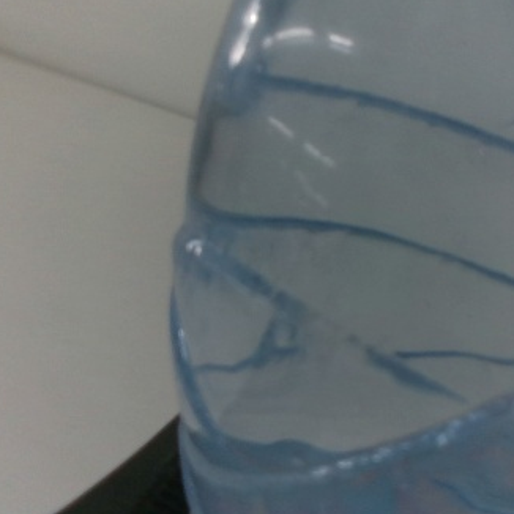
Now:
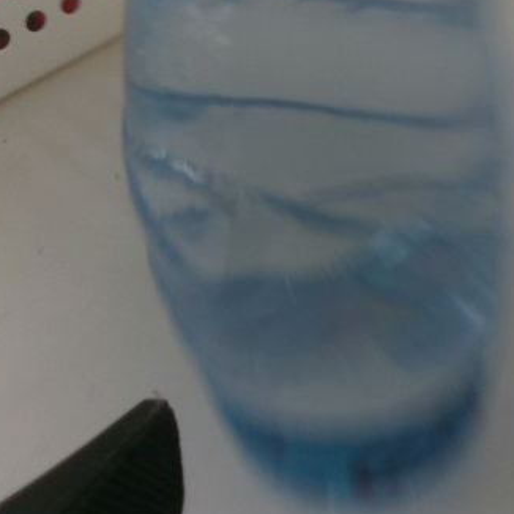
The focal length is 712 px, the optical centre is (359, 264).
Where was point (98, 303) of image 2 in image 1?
out of view
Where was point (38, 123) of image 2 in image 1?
out of view
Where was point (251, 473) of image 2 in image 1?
out of view
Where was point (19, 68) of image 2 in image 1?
out of view
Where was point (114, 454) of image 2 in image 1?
on the gripper
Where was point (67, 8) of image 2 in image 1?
out of view
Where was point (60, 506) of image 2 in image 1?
on the gripper
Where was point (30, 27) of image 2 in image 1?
out of view
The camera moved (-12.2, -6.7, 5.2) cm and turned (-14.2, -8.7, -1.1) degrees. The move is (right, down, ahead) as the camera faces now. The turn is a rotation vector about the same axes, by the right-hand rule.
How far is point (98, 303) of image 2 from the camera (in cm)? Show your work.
In image 1: out of view, so can't triangulate
Estimated depth ≈ 23.7 cm
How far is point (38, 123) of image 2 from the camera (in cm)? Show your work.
In image 1: out of view, so can't triangulate
Estimated depth ≈ 29.4 cm
